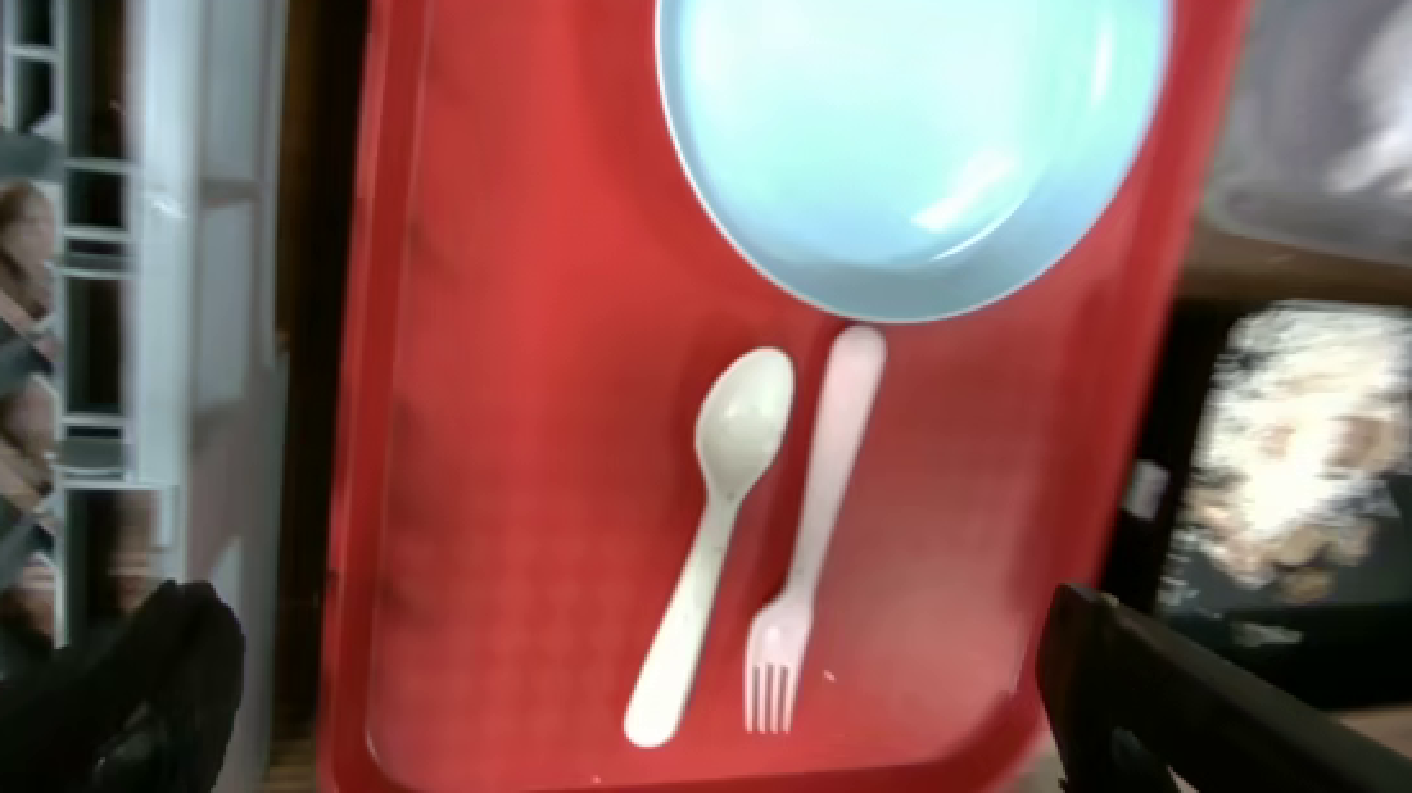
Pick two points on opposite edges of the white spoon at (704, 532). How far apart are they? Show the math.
Actual size ≈ 15.5 cm
Opposite edges: (635, 742), (766, 350)
Size in the image = sqrt((766 - 635)^2 + (742 - 350)^2) = 413 px
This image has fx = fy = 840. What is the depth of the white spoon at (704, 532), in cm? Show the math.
Distance = focal length * actual size / size in the image = 840 * 15.5 / 413 = 31.5 cm
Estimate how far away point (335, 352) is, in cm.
25.7
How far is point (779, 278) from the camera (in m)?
0.27
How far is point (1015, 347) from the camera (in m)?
0.32
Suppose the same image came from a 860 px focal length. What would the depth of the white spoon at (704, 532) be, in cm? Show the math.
Distance = focal length * actual size / size in the image = 860 * 15.5 / 413 = 32.3 cm
